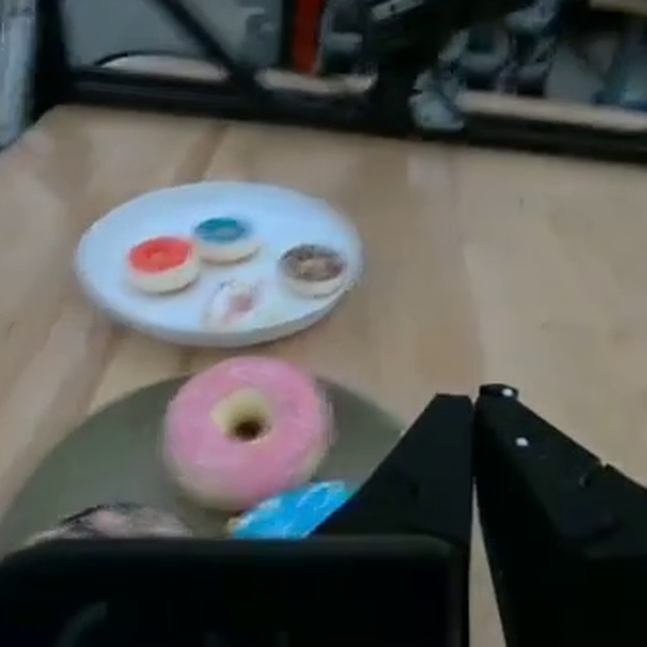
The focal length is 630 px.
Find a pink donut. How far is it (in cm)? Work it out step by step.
Position in the image: (248, 423)
Opposite edges: (166, 466), (321, 395)
Apparent span = √((321 - 166)² + (466 - 395)²) = 170 px
True span ≈ 8.3 cm
Depth = focal length · true span / apparent span = 630 · 8.3 / 170 = 30.8 cm
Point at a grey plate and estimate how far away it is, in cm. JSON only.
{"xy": [103, 469], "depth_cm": 30.8}
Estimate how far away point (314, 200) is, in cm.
58.0
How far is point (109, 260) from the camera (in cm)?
43.5
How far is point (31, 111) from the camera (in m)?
0.636
